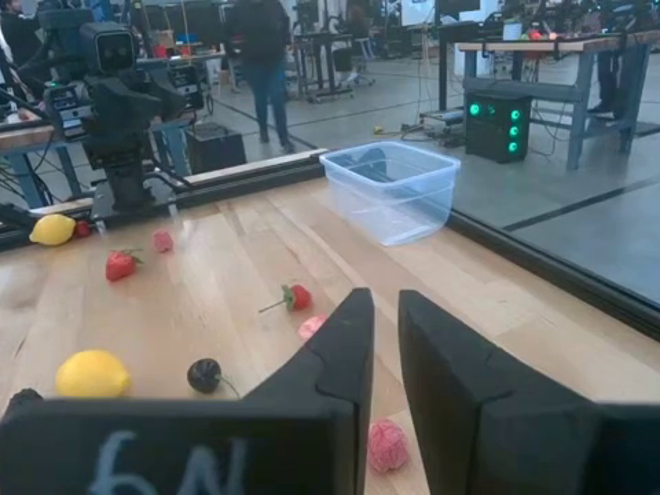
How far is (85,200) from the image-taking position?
80.0cm

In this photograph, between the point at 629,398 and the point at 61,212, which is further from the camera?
the point at 61,212

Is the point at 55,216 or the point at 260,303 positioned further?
the point at 55,216

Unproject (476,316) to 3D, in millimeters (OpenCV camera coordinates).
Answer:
(136, 64, 410)

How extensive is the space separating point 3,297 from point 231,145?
2290 millimetres

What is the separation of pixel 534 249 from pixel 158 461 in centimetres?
50.2

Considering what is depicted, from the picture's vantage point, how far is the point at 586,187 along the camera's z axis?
272.7 centimetres

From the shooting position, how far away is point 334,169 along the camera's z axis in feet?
1.961

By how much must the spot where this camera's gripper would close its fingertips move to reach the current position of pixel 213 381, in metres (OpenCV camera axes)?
(-0.106, 0.088, 0.248)

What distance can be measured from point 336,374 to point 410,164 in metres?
0.602

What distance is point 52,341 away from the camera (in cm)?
44.6

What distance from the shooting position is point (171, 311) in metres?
0.472

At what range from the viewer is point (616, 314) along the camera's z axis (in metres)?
0.381

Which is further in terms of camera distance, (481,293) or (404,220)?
(404,220)

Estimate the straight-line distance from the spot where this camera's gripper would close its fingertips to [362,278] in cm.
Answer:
38.4

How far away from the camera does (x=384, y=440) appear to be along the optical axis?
288 mm

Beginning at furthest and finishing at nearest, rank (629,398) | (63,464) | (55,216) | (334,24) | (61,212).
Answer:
(334,24), (61,212), (55,216), (629,398), (63,464)

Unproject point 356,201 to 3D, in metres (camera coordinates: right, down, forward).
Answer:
(0.035, -0.060, 0.577)

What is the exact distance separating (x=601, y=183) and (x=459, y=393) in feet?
10.483

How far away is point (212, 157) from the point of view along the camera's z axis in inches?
104.99

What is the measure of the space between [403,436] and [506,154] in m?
3.362

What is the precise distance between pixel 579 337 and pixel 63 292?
0.555 metres

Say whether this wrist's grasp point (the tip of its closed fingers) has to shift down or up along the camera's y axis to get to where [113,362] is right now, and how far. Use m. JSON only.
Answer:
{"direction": "down", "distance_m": 0.073}

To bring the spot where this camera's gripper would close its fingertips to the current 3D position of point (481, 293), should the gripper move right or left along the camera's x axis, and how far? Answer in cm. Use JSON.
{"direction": "right", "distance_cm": 13.9}

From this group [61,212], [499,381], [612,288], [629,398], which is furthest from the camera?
[61,212]

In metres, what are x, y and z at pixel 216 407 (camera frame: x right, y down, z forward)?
(-0.009, 0.013, 0.036)

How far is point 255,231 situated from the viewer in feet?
2.095
